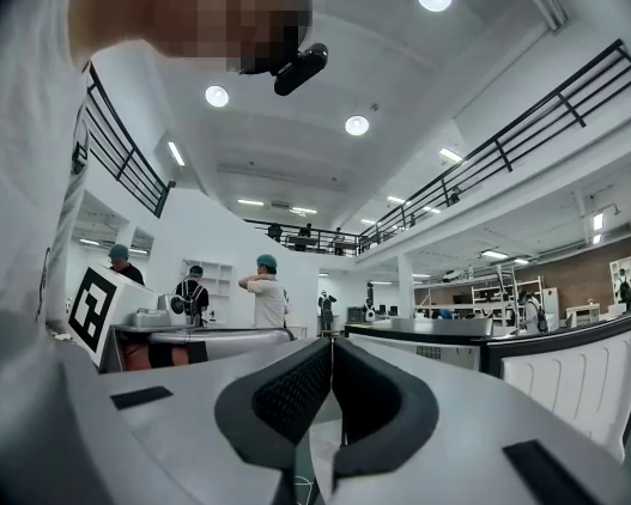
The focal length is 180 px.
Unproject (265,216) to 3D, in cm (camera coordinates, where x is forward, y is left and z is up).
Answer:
(682.6, 193.1, 139.4)

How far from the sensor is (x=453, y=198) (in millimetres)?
2510

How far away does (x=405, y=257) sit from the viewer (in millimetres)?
3408

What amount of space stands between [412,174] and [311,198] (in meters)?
3.488

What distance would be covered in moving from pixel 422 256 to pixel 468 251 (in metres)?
1.022

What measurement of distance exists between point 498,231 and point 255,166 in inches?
239.61

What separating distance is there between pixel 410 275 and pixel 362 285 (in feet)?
7.281

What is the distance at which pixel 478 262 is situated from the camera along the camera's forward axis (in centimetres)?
328.1

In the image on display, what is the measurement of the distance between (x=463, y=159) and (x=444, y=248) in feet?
5.399

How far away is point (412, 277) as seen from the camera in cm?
322.7

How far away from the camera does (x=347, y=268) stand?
17.500 feet

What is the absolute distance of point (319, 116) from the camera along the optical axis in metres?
3.472

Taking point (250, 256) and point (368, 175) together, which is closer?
point (250, 256)

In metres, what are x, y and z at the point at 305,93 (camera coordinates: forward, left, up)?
(2.980, 0.248, 3.178)

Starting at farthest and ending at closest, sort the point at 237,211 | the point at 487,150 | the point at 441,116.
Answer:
1. the point at 237,211
2. the point at 441,116
3. the point at 487,150

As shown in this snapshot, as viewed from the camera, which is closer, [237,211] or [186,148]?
[186,148]

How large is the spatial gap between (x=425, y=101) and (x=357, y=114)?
144.6 cm

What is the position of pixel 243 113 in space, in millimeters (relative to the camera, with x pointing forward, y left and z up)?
(3428, 1676, 3142)

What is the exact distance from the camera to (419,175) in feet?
13.718

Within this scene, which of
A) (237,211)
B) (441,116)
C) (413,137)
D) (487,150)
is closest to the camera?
(487,150)

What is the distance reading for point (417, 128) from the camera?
3.191 m

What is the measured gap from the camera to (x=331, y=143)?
13.659 ft

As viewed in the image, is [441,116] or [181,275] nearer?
[441,116]
